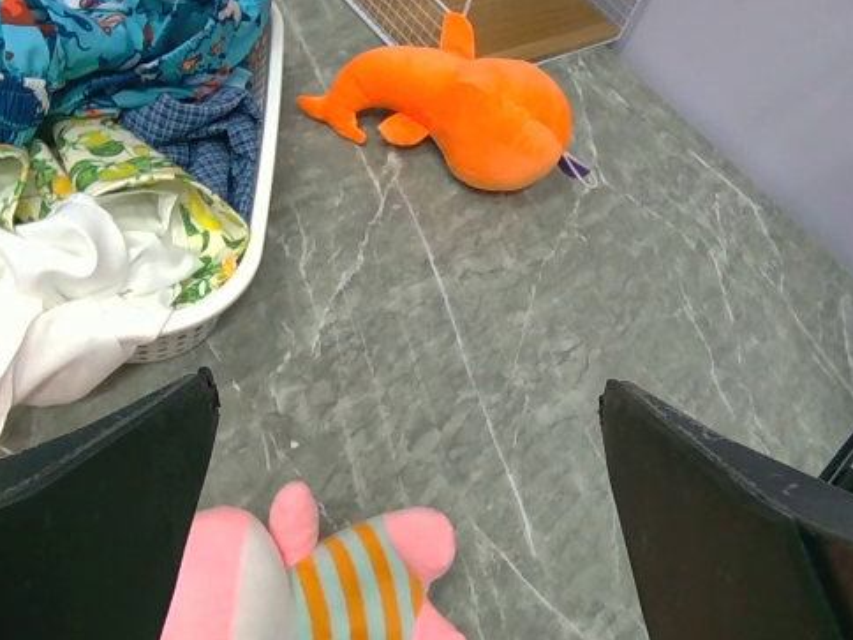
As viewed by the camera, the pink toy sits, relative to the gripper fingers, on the left.
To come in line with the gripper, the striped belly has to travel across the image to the right.
